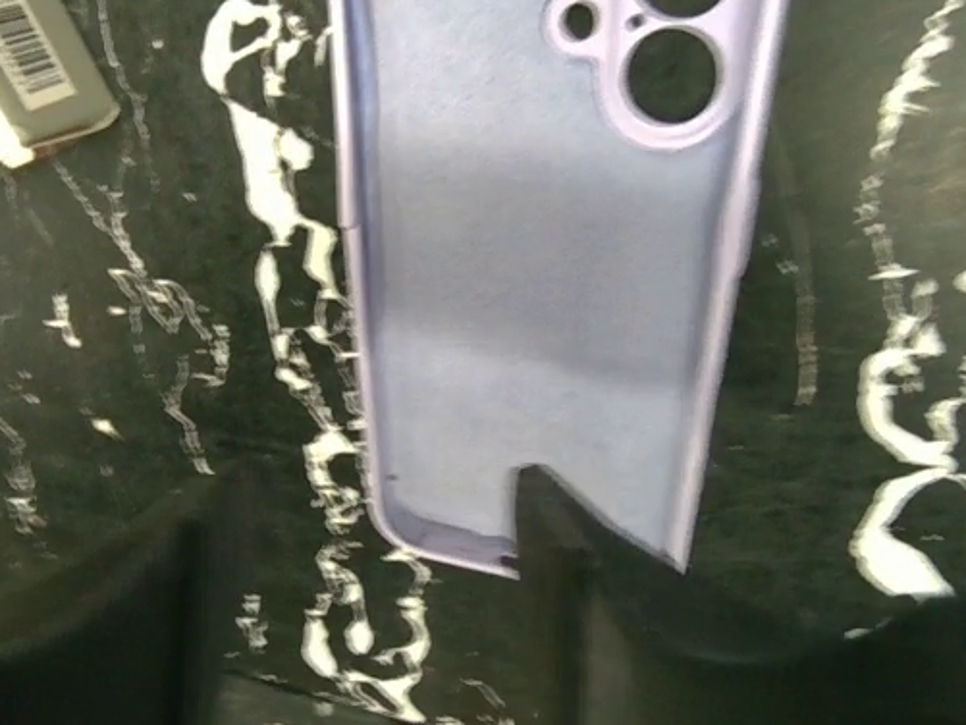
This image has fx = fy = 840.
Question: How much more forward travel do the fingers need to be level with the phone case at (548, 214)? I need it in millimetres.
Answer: 49

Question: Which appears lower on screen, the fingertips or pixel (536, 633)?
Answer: pixel (536, 633)

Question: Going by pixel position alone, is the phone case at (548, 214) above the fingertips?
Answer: yes

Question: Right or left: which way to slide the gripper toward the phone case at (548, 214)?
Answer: right

